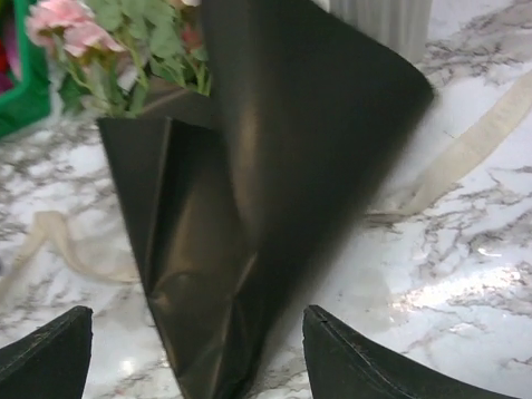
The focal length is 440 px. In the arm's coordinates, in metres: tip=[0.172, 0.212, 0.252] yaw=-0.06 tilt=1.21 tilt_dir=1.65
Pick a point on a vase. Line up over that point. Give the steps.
Vase: pixel (395, 18)
Where the gripper would land: (309, 369)
Error right in the picture ≈ 0.101 m
Error up in the picture ≈ 0.257 m
Picture right, in the arm's axes = (cos(yaw), sin(yaw)) = (cos(-0.06), sin(-0.06)) = (0.998, -0.060)
Picture up, in the arm's axes = (-sin(yaw), cos(yaw)) = (0.060, 0.998)
Move = error right × picture right + error up × picture up = 0.101 × (0.998, -0.060) + 0.257 × (0.060, 0.998) = (0.116, 0.250) m
Goal = tip + move = (0.172, 0.212) + (0.116, 0.250) = (0.288, 0.462) m
Length of the move = √(0.116² + 0.250²) = 0.276 m
Lined up already (within 0.02 m)? 0.276 ≥ 0.02, so no
